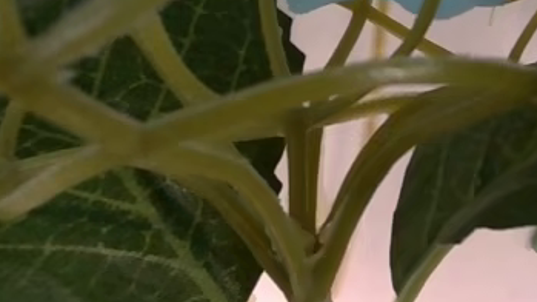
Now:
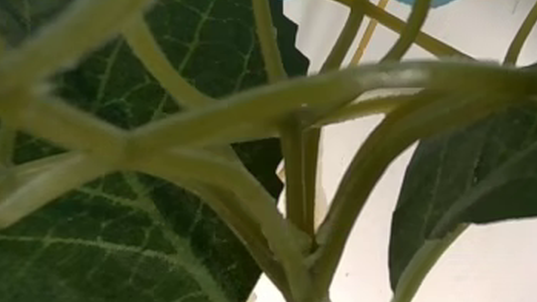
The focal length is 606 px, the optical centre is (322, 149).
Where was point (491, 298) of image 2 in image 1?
out of view
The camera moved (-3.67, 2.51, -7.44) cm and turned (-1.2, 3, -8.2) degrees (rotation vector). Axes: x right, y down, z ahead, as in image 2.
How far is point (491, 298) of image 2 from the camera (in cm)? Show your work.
Match in image 1: out of view, so can't triangulate
Estimated depth ≈ 37.4 cm
